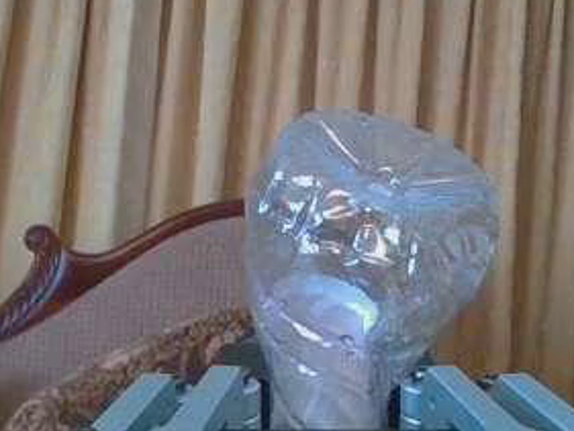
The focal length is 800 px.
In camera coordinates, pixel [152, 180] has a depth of 236.4 centimeters.
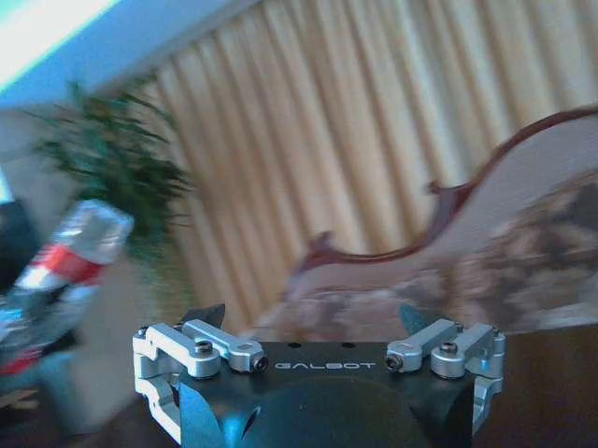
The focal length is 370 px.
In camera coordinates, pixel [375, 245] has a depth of 231.8 centimeters.
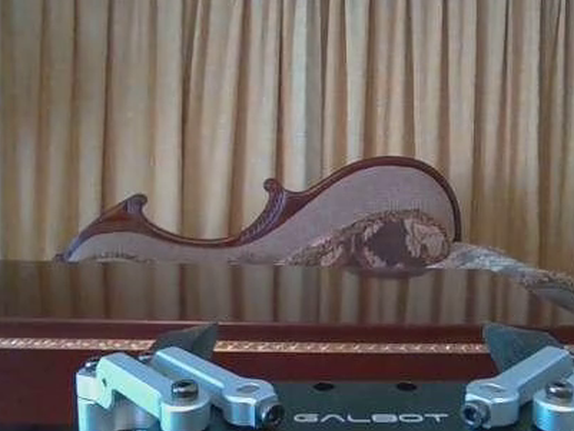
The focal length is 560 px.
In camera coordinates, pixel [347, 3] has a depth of 286.3 centimeters.
